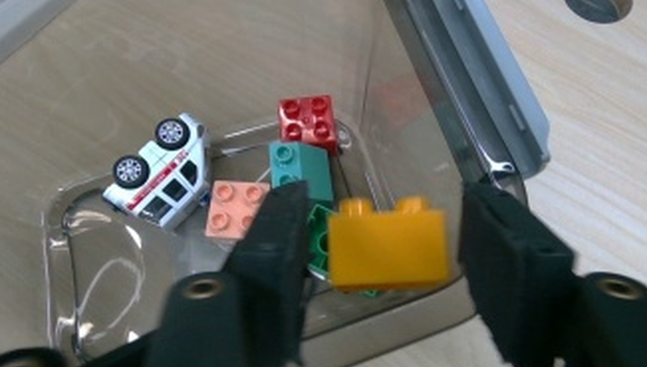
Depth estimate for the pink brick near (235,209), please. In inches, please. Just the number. 9.2
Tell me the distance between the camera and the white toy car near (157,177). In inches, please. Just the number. 8.8
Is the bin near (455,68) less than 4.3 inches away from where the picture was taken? no
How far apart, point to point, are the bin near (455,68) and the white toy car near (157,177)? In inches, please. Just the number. 6.2
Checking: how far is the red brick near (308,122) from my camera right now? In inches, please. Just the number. 9.9
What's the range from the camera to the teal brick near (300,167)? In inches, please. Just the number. 9.0
